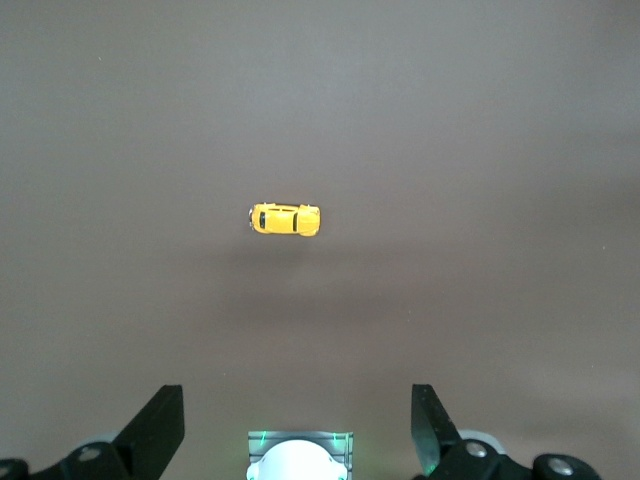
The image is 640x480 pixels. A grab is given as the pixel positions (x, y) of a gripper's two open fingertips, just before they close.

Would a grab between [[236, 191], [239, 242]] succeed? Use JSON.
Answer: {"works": false, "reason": "misses"}

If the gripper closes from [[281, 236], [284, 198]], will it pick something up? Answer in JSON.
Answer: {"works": true}

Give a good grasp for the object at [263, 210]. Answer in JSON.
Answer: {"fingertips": [[284, 236], [286, 198]]}

